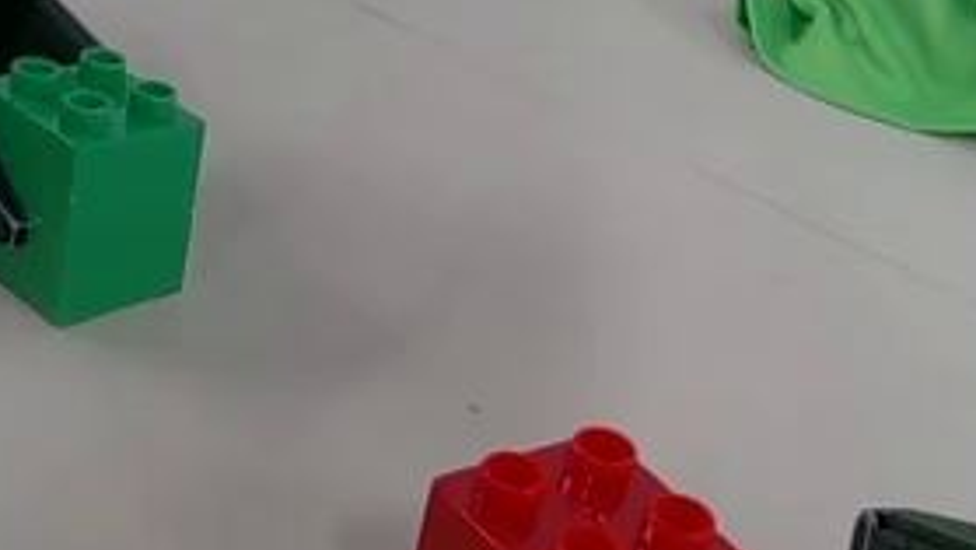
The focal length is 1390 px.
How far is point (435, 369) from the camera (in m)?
0.278
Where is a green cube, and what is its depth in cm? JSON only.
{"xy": [96, 145], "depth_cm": 24.9}
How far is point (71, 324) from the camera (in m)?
0.271
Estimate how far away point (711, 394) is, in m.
0.283
